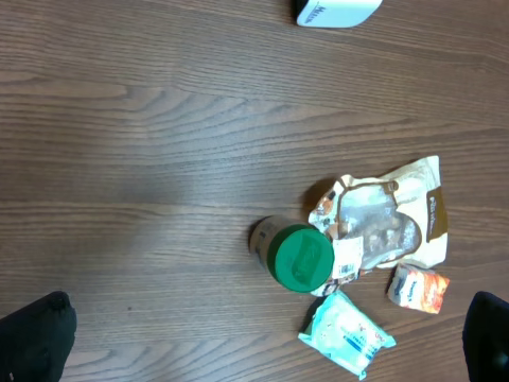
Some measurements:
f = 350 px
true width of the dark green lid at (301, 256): 6.6 cm
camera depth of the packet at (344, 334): 43.5 cm
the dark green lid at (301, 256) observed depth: 33.8 cm
